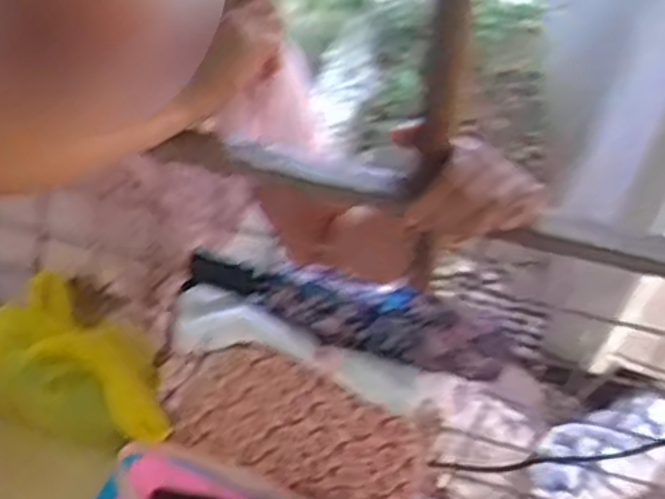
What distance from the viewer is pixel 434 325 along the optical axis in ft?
2.434

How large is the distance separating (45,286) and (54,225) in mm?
63

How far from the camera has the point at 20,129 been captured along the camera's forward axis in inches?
45.22

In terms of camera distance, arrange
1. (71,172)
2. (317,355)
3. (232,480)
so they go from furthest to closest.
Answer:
(71,172) > (232,480) > (317,355)

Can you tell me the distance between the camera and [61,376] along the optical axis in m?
0.758

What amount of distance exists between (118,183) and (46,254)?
0.337 feet

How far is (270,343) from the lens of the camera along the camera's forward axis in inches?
28.67

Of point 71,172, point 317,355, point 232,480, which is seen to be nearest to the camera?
point 317,355

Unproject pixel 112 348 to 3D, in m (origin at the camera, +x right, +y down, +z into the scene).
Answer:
(-0.203, 0.091, 0.773)

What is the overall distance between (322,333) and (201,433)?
15.1 cm

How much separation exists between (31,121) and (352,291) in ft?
1.993

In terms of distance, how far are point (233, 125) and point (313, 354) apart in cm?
27.4

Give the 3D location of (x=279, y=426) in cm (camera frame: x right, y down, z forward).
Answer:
(-4.9, 15.9, 77.2)

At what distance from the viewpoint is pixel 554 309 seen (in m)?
0.823

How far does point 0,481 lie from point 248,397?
0.791 feet

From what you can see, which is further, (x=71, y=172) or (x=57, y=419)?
(x=71, y=172)

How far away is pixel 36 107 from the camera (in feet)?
3.705

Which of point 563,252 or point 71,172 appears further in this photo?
point 71,172

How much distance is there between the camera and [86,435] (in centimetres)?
78.2

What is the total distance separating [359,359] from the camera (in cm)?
73.5

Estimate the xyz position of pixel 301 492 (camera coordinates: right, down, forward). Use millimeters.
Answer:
(-30, 230, 811)

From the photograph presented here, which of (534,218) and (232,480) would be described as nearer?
(534,218)

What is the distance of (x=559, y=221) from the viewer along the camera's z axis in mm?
741
